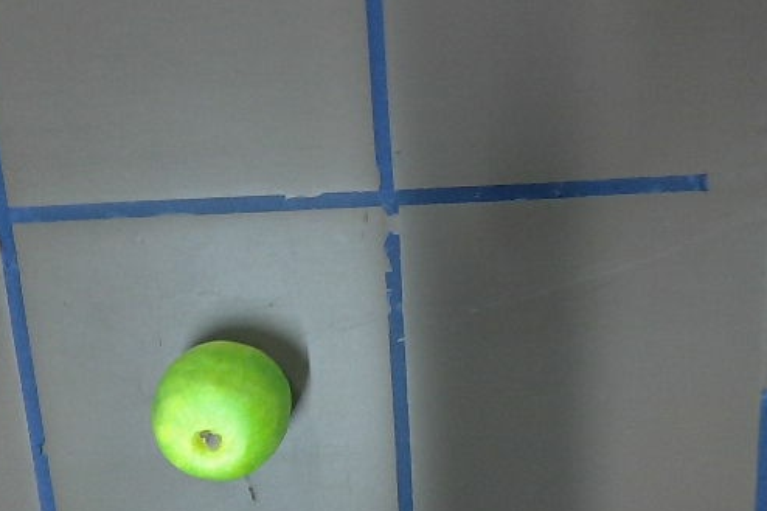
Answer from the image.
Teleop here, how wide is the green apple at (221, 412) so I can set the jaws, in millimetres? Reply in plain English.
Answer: The real-world width of the green apple at (221, 412) is close to 75 millimetres.
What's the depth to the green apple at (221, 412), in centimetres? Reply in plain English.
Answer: Along the camera's viewing axis, the green apple at (221, 412) is 39.9 centimetres out.
